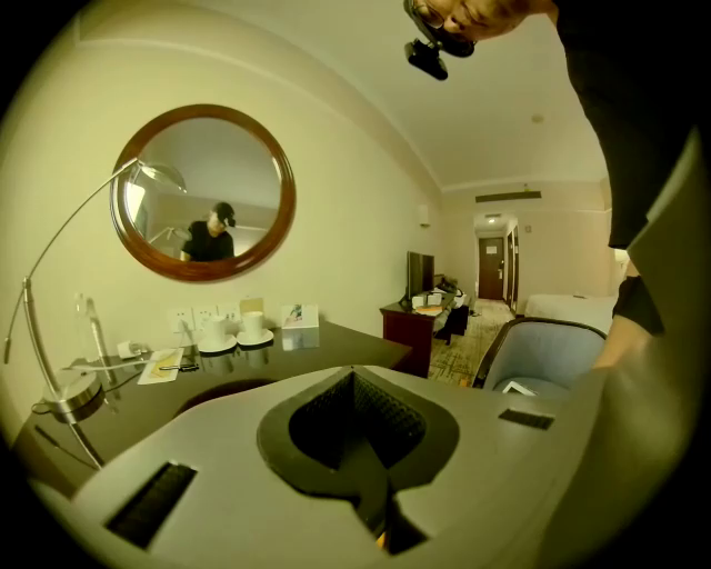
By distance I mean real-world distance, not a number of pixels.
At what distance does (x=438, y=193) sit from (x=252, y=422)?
3.852 m

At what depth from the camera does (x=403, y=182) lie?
1.740 metres

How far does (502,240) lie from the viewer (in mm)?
3710

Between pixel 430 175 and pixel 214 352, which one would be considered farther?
pixel 430 175

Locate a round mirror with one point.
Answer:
[207,188]

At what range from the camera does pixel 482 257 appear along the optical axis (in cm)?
412.7

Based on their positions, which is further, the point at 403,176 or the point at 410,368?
the point at 403,176

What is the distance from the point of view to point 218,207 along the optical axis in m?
0.539

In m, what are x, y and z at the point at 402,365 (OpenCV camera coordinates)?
(0.170, 0.269, 0.498)

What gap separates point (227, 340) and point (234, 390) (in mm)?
283

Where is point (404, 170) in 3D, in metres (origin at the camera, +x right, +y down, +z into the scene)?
(0.665, -1.351, 1.772)

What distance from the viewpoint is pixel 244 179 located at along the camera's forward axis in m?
0.603

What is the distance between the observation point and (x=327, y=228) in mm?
964

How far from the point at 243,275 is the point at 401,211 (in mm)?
1615

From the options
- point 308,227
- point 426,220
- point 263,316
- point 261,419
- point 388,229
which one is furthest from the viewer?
point 426,220

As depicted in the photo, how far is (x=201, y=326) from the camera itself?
51.4 cm

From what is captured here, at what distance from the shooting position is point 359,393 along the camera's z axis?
0.312 feet

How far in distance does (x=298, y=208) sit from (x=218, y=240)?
0.424 meters
